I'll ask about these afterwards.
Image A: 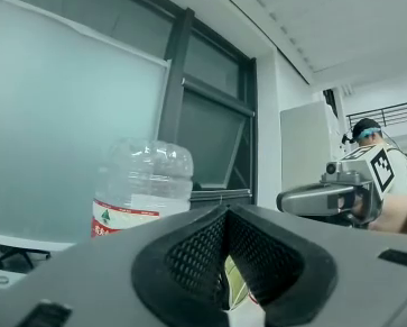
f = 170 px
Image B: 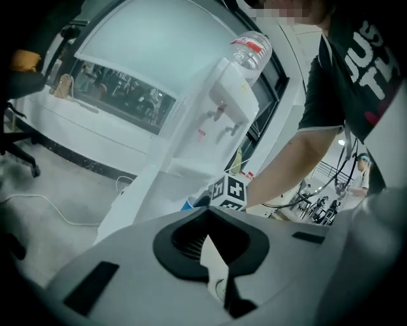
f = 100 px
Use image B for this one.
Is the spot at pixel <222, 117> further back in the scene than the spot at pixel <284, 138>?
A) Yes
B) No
B
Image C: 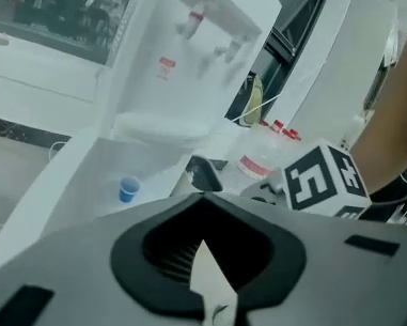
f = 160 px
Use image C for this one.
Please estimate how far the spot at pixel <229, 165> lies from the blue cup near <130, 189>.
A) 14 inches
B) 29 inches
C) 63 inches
B
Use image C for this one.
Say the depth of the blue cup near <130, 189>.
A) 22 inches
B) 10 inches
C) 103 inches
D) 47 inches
A
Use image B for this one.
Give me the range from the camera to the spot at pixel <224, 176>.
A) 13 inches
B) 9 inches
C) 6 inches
B
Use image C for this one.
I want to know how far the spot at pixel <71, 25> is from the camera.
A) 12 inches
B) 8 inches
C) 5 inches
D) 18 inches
D
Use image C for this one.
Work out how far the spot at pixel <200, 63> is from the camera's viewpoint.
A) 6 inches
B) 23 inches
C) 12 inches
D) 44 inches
C
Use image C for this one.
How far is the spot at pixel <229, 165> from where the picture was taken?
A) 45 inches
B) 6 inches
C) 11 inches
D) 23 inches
A
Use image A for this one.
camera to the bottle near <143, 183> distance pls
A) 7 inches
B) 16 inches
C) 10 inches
B
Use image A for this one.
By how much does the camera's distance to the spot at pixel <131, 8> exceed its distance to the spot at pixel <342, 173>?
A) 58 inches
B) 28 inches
B
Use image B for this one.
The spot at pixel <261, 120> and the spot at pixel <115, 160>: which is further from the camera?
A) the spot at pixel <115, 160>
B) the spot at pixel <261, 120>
B
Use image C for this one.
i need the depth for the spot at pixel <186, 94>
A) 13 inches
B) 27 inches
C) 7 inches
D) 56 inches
A
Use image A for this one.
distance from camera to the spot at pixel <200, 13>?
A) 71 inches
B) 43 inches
B
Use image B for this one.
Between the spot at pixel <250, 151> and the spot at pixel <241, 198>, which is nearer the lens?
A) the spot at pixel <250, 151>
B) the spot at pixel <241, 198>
B
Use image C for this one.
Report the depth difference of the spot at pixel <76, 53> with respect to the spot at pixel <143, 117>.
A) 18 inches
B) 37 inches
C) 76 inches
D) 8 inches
D
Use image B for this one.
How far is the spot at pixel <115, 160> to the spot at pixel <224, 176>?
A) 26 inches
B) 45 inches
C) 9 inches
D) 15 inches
A
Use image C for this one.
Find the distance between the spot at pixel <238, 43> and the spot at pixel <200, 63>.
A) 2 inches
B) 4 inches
B
